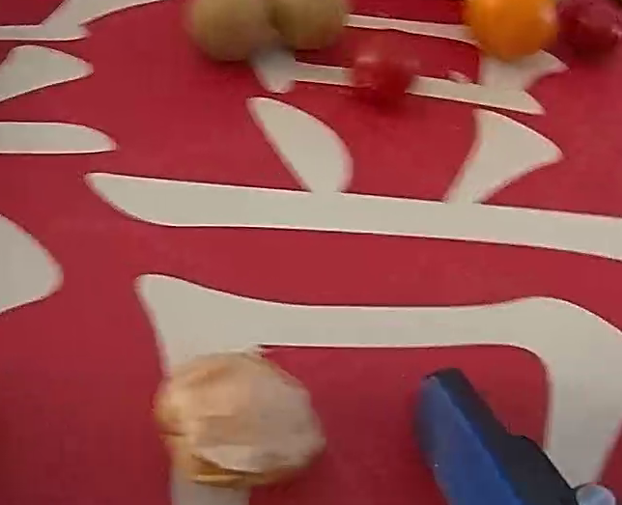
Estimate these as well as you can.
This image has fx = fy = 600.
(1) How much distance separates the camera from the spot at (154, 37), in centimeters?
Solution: 17.7 cm.
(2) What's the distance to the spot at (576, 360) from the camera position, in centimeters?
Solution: 13.8 cm.
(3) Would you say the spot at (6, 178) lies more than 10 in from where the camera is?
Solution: No.
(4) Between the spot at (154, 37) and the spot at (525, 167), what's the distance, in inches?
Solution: 4.9 in.
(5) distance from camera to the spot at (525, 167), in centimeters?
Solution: 17.1 cm.
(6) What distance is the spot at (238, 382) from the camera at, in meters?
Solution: 0.100 m.
